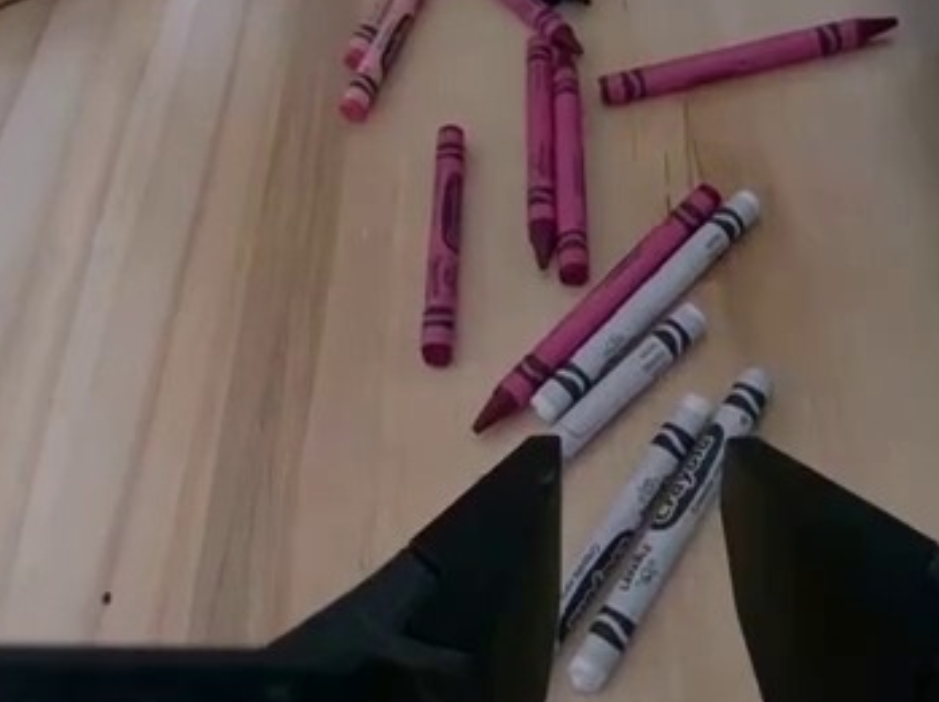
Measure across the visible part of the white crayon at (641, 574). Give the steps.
Actual size ≈ 8.3 cm
Endpoints: (574, 688), (763, 372)
Apparent size = √((763 − 574)² + (688 − 372)²) = 368 px
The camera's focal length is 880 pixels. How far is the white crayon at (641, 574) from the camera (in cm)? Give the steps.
Distance from the camera = focal length × actual size / apparent size = 880 × 8.3 / 368 = 19.8 cm
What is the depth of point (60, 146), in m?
0.317
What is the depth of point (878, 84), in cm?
25.7
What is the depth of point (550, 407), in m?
0.214
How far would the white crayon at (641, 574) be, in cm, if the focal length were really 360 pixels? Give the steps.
Distance from the camera = focal length × actual size / apparent size = 360 × 8.3 / 368 = 8.1 cm
